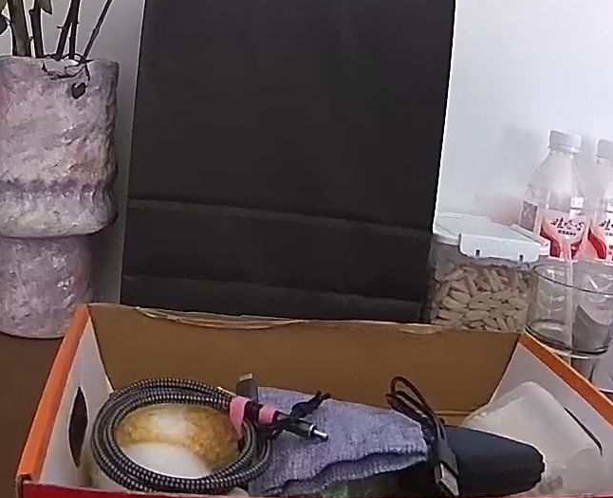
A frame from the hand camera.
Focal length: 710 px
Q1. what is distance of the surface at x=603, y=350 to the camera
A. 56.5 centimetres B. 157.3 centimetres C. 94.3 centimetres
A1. A. 56.5 centimetres

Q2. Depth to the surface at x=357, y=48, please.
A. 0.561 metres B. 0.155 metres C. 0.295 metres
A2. A. 0.561 metres

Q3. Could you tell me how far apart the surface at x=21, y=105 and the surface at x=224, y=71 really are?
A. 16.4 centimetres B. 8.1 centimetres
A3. A. 16.4 centimetres

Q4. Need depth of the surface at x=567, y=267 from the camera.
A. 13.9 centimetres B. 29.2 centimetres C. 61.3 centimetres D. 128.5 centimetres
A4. C. 61.3 centimetres

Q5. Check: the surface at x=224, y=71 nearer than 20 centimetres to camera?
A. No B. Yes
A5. A. No

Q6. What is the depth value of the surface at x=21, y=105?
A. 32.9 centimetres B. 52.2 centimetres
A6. B. 52.2 centimetres

